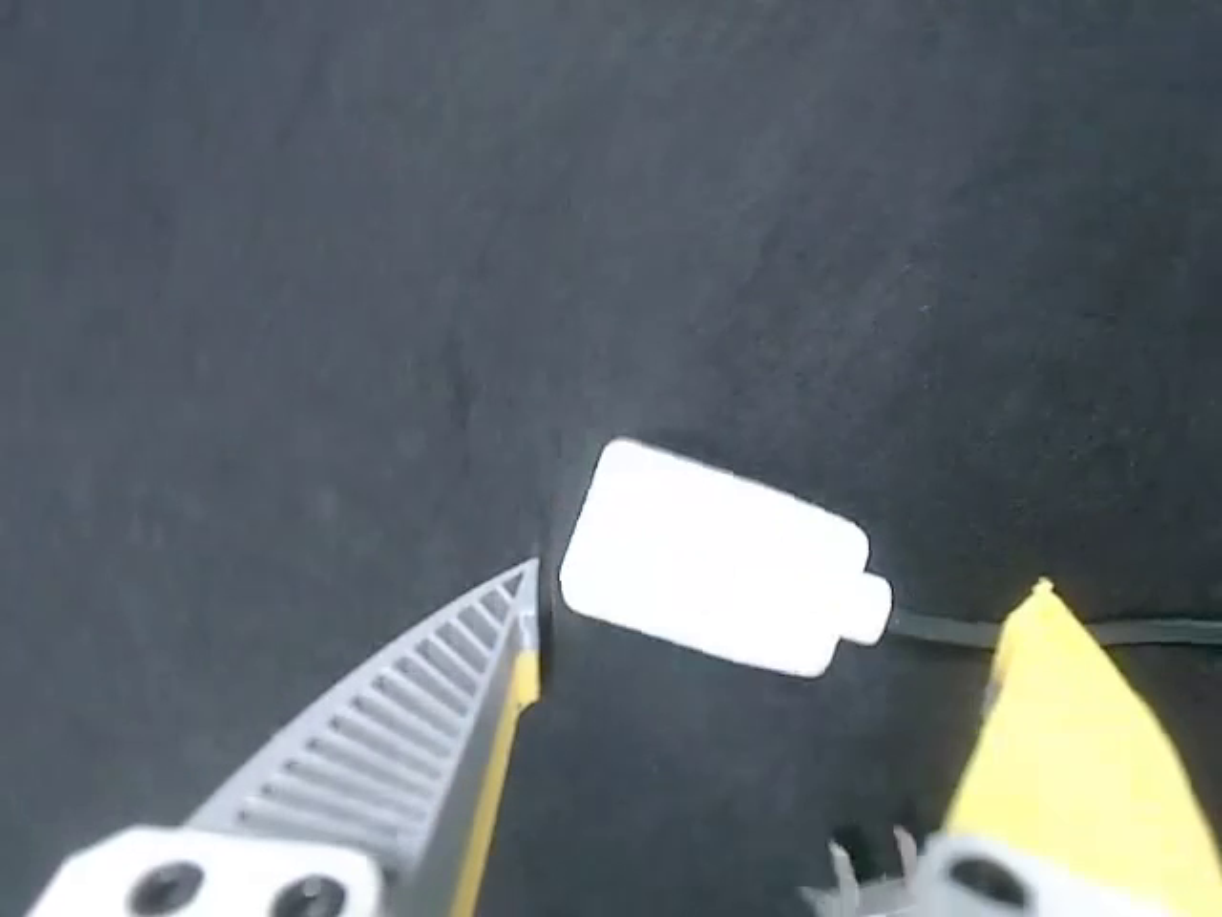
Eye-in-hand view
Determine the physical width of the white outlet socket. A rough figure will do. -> about 3cm
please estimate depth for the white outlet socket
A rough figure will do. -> about 16cm
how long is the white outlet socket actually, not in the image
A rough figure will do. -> about 6cm
